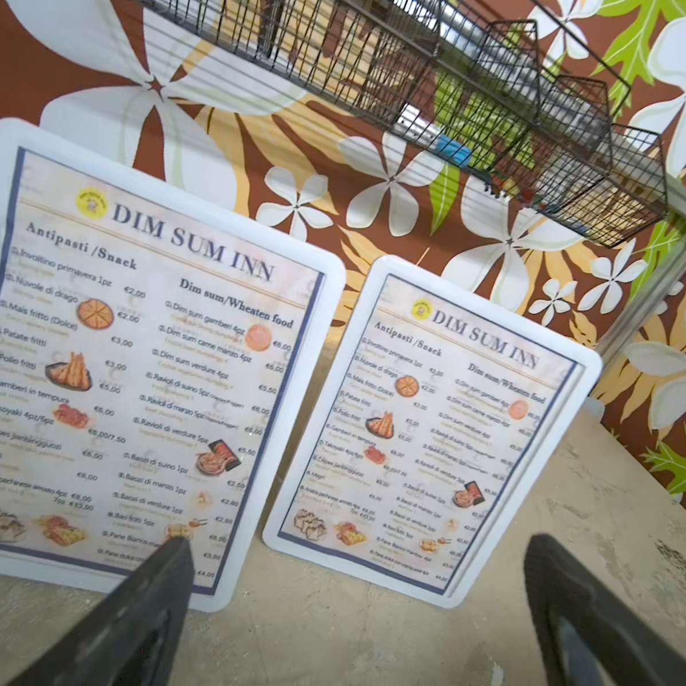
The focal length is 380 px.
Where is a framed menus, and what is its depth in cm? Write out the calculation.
Location: (143, 315)
Endpoints: (91, 588), (169, 186)
Apparent size = sqrt((169 - 91)^2 + (588 - 186)^2) = 409 px
Actual size ≈ 21.6 cm
Distance = focal length * actual size / apparent size = 380 * 21.6 / 409 = 20.1 cm
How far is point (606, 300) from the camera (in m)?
0.763
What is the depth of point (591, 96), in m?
0.510
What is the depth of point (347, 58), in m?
0.409
